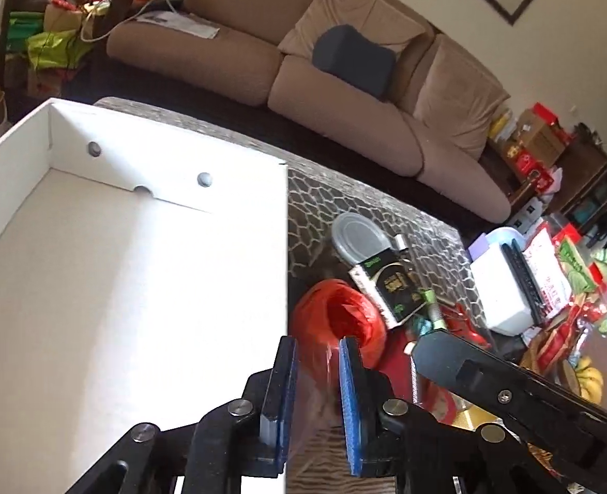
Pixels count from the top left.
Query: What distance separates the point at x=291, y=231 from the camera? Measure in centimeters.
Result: About 45.8 centimeters.
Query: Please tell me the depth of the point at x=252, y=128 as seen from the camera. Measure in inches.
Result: About 39.8 inches.
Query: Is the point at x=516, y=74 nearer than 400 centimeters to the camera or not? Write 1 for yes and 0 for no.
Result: 1
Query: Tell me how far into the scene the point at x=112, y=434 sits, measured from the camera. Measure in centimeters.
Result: About 19.0 centimeters.
